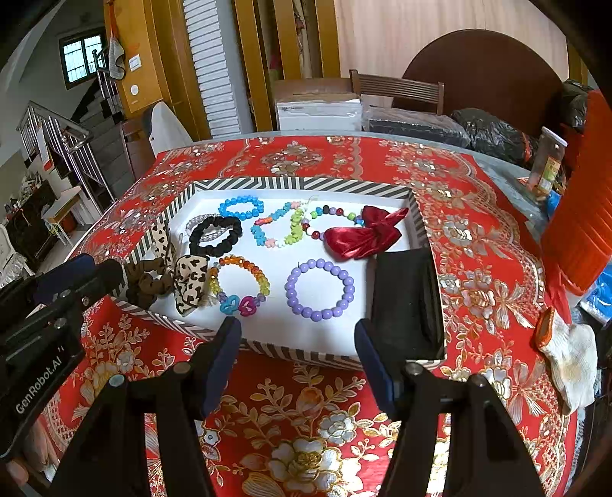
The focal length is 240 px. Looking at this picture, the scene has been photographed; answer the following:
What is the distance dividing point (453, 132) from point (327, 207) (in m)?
0.557

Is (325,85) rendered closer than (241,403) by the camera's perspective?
No

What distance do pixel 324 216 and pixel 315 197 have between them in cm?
3.7

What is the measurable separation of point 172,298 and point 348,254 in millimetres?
195

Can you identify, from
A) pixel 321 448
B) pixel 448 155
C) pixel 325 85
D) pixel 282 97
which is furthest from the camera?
pixel 282 97

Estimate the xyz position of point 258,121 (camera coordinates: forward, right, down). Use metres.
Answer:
(1.009, -0.183, -0.701)

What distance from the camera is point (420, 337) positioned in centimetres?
14.9

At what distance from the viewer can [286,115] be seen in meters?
0.619

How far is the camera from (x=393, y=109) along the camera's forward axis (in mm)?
633

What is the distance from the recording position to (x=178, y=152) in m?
0.571

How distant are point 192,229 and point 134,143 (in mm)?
1210

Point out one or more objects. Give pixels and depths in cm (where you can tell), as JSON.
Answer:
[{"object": "striped tray", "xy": [306, 184], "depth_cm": 30.8}, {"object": "amber bracelet", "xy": [245, 275]}]

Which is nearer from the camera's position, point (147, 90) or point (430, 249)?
point (430, 249)

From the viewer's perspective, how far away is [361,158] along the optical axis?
1.384 feet

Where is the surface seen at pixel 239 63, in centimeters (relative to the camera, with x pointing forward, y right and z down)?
(87.1, -29.1, -103.3)

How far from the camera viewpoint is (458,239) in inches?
9.98

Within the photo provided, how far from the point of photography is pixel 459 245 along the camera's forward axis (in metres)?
0.247

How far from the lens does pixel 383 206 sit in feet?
0.987
